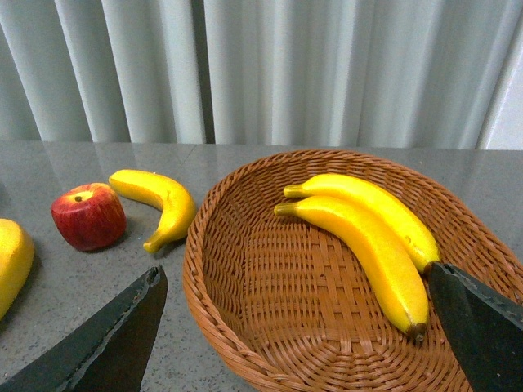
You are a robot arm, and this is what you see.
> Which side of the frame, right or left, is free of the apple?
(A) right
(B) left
A
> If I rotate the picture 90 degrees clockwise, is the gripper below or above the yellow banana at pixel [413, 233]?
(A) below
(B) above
B
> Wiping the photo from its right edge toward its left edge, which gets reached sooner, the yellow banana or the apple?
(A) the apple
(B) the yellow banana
B
